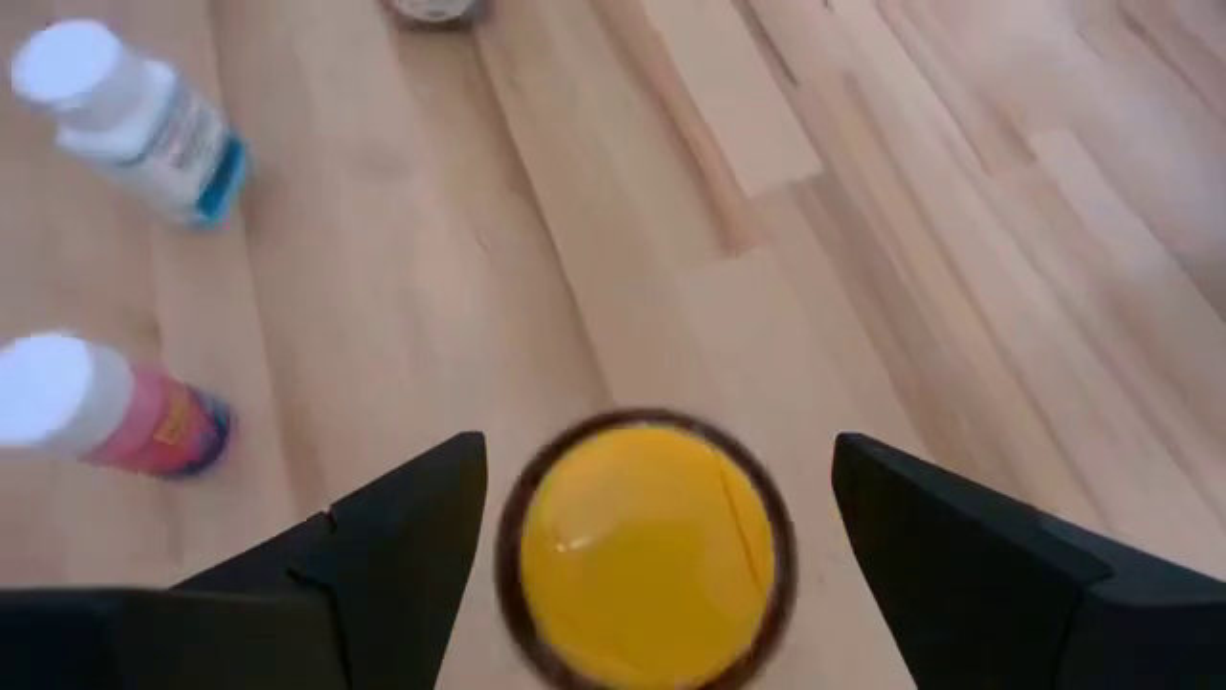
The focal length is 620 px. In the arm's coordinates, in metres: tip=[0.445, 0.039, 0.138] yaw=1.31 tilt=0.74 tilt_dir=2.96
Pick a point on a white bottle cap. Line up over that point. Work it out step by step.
White bottle cap: at (66, 376)
Spot straight below the gripper: (667, 467)
Error right in the picture: about -0.187 m
Error up in the picture: about 0.041 m
Picture right, in the arm's axes = (cos(yaw), sin(yaw)) = (cos(1.31), sin(1.31)) = (0.258, 0.966)
Picture up, in the arm's axes = (-sin(yaw), cos(yaw)) = (-0.966, 0.258)
Move = error right * picture right + error up * picture up = -0.187 * (0.258, 0.966) + 0.041 * (-0.966, 0.258) = (-0.088, -0.170) m
Goal = tip + move = (0.445, 0.039) + (-0.088, -0.170) = (0.357, -0.131) m
Distance to move = sqrt((-0.088)^2 + (-0.170)^2) = 0.191 m
Already lined up (within 0.02 m)? 0.191 >= 0.02, so no
